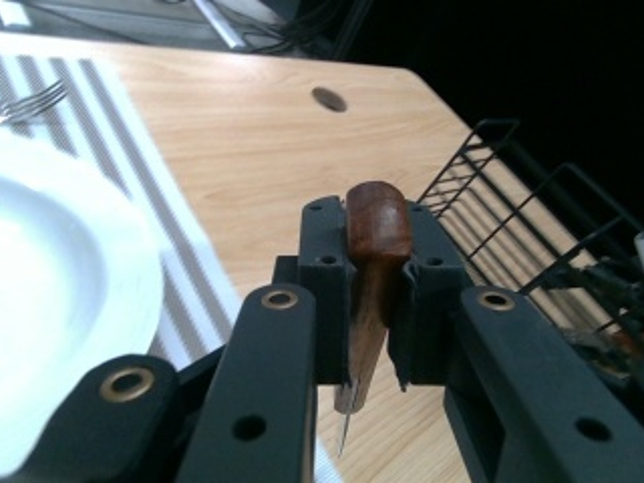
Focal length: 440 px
- So how much further back is the spot at <121, 19> than the spot at <19, 43>, then?
- 1255 mm
- How far apart, point to point, are the spot at <121, 19> and the spot at <282, 220>?
- 1652 mm
- Is the spot at <282, 220> located more distant from the camera compared to the spot at <514, 198>? (yes/no)
- No
- How far is the spot at <35, 306> from where the picture was taken?
- 239 mm
- I need to know which is nearer the camera, the spot at <139, 296> or the spot at <286, 143>.
- The spot at <139, 296>
- Compute the norm of the vector from the spot at <35, 306> to the spot at <19, 43>.
- 261 mm
- how far apart the spot at <514, 198> and the spot at <286, 143>
- 324 mm
